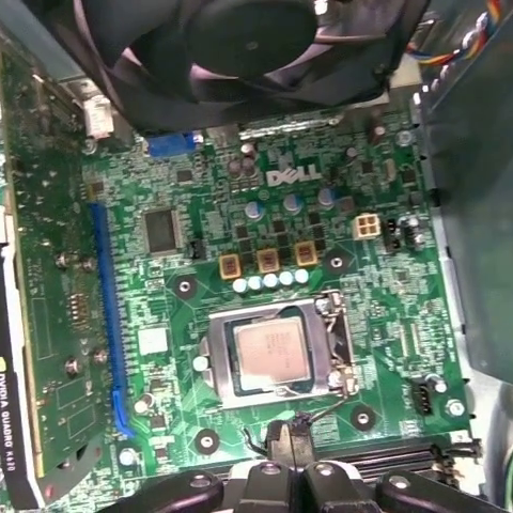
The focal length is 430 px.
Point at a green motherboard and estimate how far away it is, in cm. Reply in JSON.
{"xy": [299, 213], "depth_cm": 21.0}
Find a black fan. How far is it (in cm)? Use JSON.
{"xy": [161, 56], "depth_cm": 13.3}
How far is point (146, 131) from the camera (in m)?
0.157
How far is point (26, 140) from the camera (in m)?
0.154
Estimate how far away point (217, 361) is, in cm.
20.3
